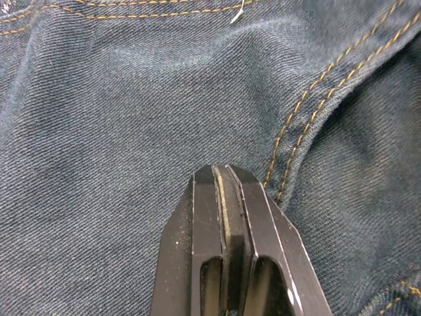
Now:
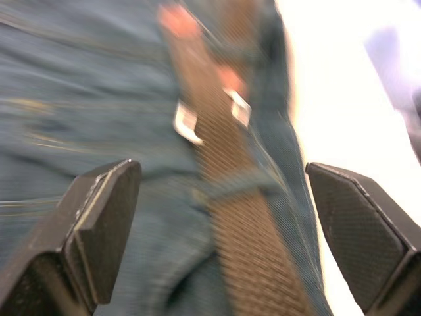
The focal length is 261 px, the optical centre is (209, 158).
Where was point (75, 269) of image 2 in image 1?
on the gripper
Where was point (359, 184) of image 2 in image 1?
on the gripper
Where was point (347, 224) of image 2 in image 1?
on the gripper
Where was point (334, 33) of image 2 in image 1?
out of view
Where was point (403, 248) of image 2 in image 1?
on the gripper
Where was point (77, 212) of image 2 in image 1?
on the gripper
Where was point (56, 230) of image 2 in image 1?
on the gripper
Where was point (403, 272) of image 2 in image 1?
on the gripper
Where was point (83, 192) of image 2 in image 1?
on the gripper
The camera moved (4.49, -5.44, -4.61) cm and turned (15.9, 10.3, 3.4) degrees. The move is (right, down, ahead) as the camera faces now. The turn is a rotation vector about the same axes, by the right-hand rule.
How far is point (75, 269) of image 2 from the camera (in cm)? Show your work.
Same point in image 1: it moves with the camera, so can't triangulate
Depth ≈ 5.8 cm
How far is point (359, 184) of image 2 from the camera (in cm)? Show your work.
Same point in image 1: it moves with the camera, so can't triangulate
Depth ≈ 7.2 cm
